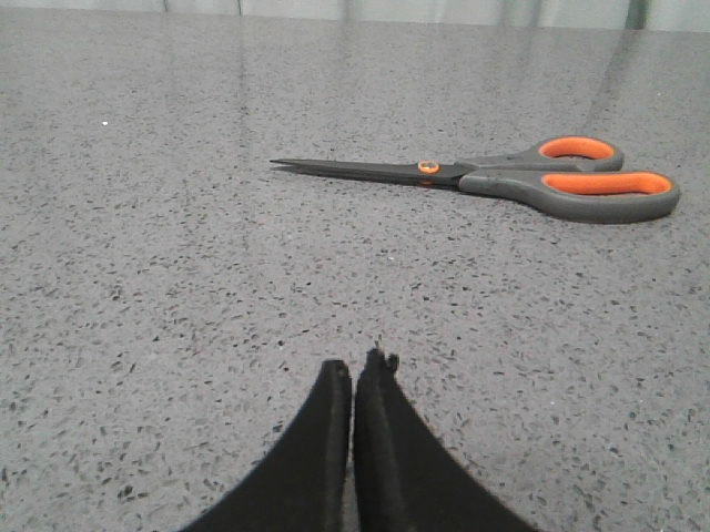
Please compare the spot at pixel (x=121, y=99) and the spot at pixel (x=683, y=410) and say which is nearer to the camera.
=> The spot at pixel (x=683, y=410).
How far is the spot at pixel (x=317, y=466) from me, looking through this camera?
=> 74 mm.
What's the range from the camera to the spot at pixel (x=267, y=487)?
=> 69 mm.
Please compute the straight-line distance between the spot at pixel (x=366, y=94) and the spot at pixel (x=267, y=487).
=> 343 mm.
